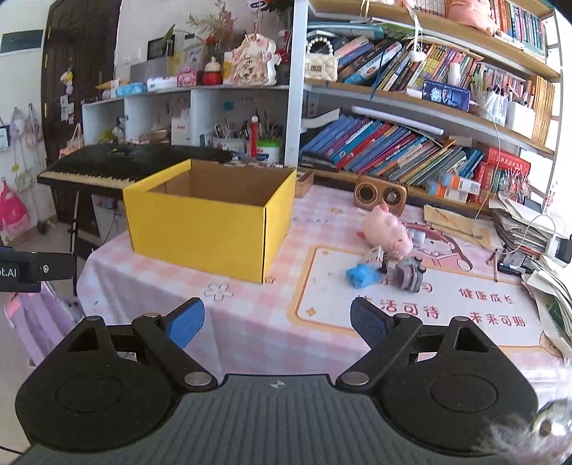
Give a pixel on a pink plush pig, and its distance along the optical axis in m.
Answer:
[387, 229], 0.451 m

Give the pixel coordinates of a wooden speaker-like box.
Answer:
(380, 195)

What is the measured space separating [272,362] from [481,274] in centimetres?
44.9

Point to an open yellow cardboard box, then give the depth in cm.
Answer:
(211, 229), 35.6 cm

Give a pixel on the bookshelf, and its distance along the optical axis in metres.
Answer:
[410,150], 0.760 metres

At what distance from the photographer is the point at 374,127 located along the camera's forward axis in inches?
30.32

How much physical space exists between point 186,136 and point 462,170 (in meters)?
1.048

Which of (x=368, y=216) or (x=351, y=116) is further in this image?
(x=351, y=116)

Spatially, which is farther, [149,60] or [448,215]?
[149,60]

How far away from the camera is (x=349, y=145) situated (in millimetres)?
822

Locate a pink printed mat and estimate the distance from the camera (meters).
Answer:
[429,304], 0.354 meters

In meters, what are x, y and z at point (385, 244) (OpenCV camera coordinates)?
(0.195, 0.013, 0.448)

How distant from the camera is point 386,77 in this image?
2.239 ft

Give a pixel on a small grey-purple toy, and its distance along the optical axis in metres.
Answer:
(409, 273), 0.370 metres

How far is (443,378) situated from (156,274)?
0.401m

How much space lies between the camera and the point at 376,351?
0.067 m

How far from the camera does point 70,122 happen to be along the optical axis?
1.441m

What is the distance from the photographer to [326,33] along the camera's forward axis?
62.5 cm

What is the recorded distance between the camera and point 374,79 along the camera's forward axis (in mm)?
706

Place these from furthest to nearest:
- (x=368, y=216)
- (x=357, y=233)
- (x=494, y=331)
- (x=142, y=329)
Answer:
(x=357, y=233), (x=368, y=216), (x=494, y=331), (x=142, y=329)

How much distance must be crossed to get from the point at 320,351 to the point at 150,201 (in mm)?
313

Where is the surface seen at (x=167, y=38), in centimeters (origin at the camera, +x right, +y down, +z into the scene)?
(-51.8, -95.2, 93.4)

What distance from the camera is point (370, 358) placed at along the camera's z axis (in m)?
0.063
